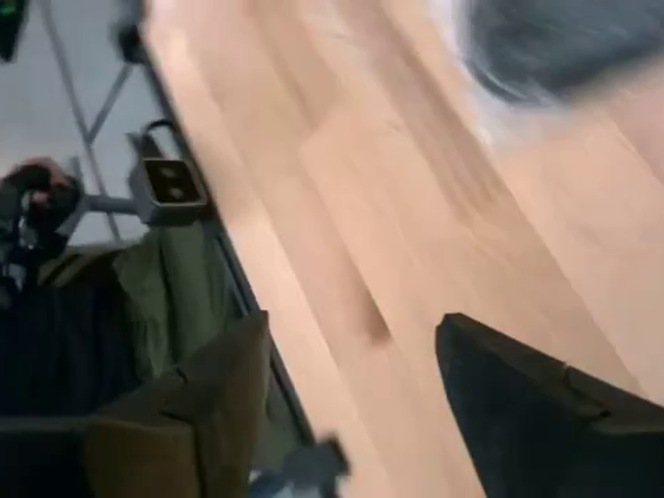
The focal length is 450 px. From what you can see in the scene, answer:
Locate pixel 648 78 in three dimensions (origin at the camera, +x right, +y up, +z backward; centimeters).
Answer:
(11.7, 6.3, -17.3)

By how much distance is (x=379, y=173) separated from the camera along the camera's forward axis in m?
0.25

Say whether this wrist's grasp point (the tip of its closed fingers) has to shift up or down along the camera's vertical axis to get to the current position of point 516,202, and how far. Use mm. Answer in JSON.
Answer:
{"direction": "up", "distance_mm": 40}

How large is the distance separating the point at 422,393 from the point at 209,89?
0.26 meters

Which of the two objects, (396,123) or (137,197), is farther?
(137,197)

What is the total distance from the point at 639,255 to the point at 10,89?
216.4 cm

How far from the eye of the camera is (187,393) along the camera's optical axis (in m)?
0.07

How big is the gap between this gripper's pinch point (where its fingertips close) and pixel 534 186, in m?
0.13

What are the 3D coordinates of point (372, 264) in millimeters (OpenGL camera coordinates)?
(23, -9, -257)

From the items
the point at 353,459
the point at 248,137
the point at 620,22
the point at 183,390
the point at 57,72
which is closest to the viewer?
the point at 183,390

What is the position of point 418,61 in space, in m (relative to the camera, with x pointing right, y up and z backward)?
(0.043, 0.094, -0.230)

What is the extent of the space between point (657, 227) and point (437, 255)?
0.09 metres

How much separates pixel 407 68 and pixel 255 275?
17.0cm

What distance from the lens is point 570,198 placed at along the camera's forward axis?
19.2 centimetres

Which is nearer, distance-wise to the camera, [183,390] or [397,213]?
[183,390]

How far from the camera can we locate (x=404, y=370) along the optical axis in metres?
0.25

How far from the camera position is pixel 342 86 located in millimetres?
260

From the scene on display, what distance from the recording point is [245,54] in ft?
1.01

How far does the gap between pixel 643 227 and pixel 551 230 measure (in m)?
0.03

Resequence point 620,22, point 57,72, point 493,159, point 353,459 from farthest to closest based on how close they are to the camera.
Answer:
point 57,72 → point 353,459 → point 493,159 → point 620,22

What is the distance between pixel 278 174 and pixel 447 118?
0.392ft

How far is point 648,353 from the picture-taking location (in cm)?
18.0

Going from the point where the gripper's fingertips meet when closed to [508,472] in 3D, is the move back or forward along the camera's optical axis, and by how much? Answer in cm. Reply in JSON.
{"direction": "back", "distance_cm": 3.2}

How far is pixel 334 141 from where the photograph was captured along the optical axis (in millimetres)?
267

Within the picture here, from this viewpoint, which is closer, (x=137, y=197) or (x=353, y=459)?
(x=353, y=459)

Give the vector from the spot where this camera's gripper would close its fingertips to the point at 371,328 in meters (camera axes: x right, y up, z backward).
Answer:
(0.018, -0.026, -0.152)

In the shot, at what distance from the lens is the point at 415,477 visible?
250 mm
